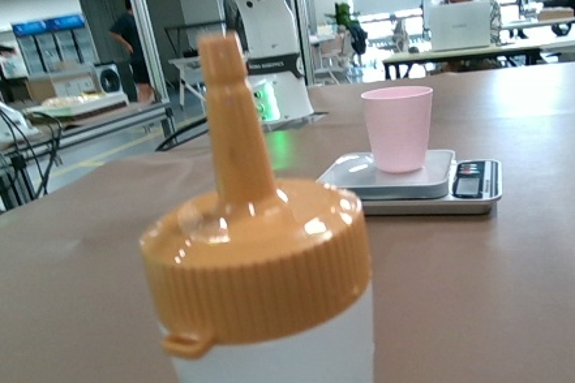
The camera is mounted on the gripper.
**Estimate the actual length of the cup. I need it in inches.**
3.9 in

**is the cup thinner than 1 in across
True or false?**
false

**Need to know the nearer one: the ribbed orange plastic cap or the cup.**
the ribbed orange plastic cap

